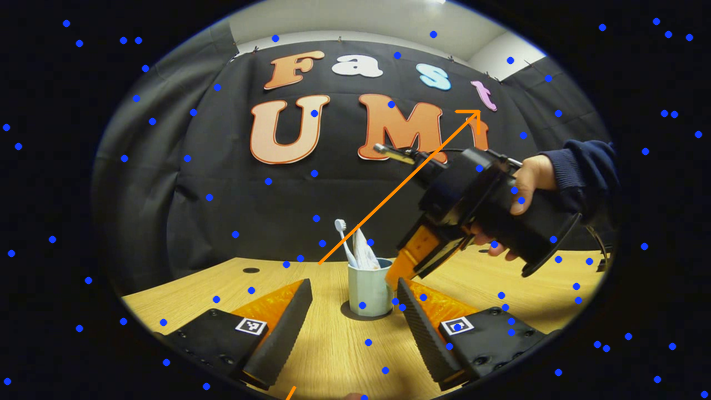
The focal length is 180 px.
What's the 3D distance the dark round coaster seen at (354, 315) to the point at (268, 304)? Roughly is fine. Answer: 11 in
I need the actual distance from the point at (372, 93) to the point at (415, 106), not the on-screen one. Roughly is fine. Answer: 8 in
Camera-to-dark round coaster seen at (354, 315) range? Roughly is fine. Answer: 11 in
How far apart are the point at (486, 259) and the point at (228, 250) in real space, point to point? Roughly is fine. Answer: 43 in
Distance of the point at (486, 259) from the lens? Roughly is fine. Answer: 21 in
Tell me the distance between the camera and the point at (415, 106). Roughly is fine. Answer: 25 in
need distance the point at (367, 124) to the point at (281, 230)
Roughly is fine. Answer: 22 in
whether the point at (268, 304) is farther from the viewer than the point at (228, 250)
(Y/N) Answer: N
